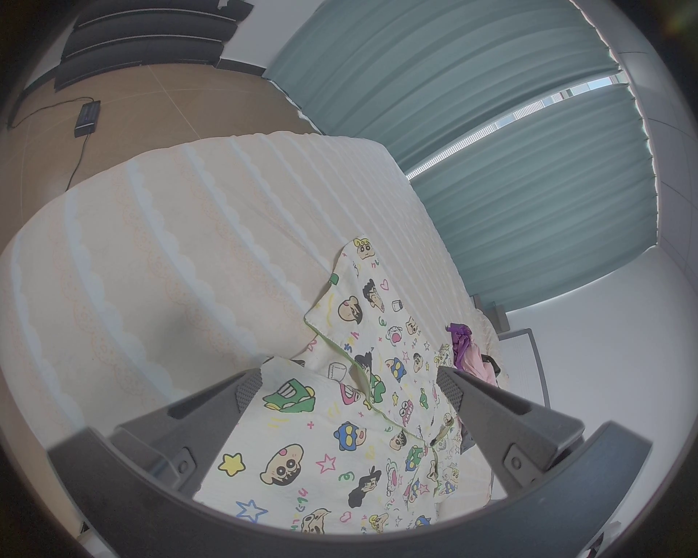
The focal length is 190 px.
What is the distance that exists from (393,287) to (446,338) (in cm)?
36.1

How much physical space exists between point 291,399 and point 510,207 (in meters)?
1.794

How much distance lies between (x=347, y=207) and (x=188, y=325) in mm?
353

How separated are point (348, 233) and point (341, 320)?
0.604 ft

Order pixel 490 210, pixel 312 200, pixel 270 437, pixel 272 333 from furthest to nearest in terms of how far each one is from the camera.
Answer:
pixel 490 210, pixel 312 200, pixel 272 333, pixel 270 437

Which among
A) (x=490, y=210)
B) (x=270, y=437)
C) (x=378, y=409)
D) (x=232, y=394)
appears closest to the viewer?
(x=232, y=394)

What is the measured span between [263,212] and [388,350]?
28.9 cm

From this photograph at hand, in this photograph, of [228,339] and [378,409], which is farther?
[378,409]

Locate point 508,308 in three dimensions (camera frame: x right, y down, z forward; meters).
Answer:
(1.804, 0.326, 1.725)

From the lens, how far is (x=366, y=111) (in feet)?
3.796

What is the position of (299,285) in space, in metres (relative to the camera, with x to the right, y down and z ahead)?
(-0.060, 0.008, 0.229)

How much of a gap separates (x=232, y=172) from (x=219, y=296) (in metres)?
0.170

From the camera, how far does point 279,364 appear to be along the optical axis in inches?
6.60

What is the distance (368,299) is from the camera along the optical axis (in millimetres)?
328

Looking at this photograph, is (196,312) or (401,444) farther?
(401,444)

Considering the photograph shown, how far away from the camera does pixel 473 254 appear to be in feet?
4.985

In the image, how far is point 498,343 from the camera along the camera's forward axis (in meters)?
1.402

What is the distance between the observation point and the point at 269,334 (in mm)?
179

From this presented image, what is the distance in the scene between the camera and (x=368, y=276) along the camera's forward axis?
34.4 centimetres

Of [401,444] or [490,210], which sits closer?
[401,444]

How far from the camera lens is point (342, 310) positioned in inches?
9.47

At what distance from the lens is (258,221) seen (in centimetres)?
21.5

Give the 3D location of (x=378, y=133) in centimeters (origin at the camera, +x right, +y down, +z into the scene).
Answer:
(23.8, -113.5, 123.0)
